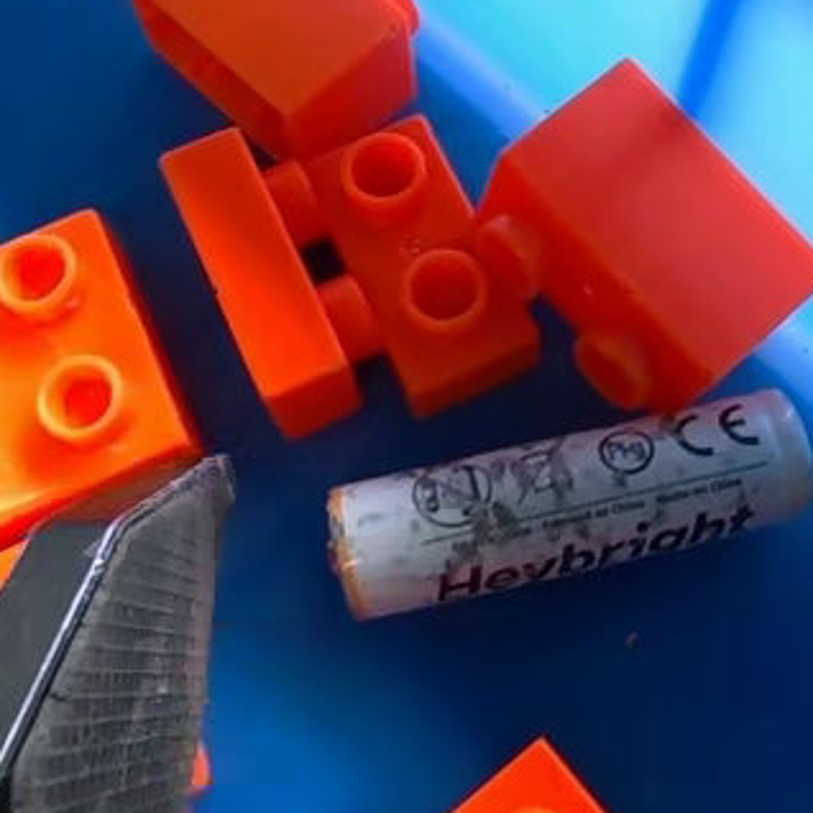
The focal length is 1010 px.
the battery max extent = 5 centimeters
